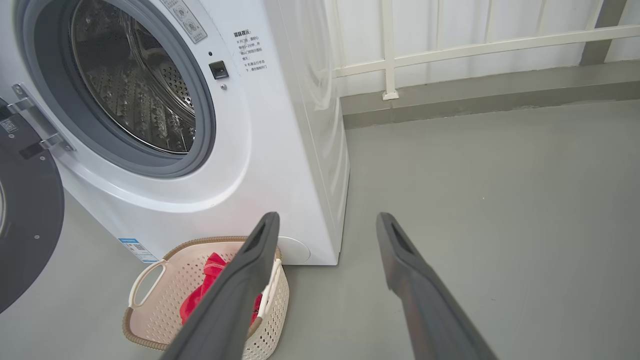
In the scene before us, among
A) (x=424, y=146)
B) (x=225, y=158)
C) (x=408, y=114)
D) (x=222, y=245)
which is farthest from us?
(x=408, y=114)

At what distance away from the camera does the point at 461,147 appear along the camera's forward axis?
87.2cm

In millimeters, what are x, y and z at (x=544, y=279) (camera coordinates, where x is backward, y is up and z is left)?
(-464, -194, -439)

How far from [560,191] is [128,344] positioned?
3.727 ft

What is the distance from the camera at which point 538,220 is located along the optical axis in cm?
57.1

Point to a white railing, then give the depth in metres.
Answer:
(451, 52), 1.072 metres

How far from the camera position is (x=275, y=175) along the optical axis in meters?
0.431

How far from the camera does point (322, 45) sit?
0.567 metres

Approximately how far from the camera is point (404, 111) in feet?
3.614

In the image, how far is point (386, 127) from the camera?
3.657 ft

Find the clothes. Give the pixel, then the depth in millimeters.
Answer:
(212, 268), 488 millimeters

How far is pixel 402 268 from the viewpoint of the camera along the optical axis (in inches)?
2.91

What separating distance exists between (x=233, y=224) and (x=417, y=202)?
50.5 cm

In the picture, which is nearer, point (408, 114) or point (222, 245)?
point (222, 245)

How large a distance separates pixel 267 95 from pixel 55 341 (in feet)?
2.812

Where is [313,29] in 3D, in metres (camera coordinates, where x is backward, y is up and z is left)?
(-0.490, 0.304, 0.013)

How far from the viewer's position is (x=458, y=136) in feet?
3.080

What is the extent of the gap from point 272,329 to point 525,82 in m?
1.329

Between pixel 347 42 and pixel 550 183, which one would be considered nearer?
pixel 550 183

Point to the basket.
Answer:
(150, 309)
